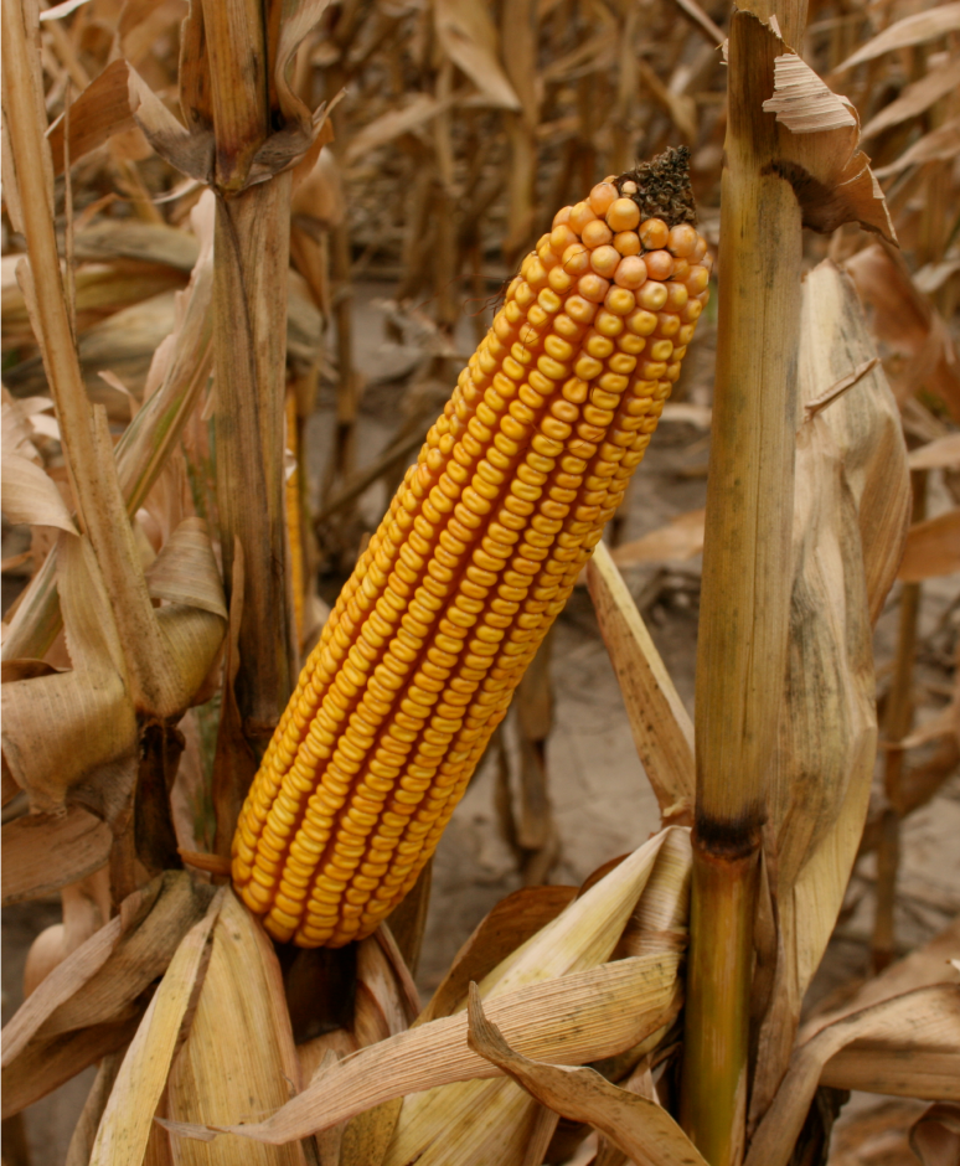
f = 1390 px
The corn cob measures 2 inches across.
At its longest, the corn husk leaf at pixel (826,646) measures roughly 9 inches.
distance from the corn husk leaf at pixel (826,646) to the corn cob at pixel (475,558) is roughly 4 inches
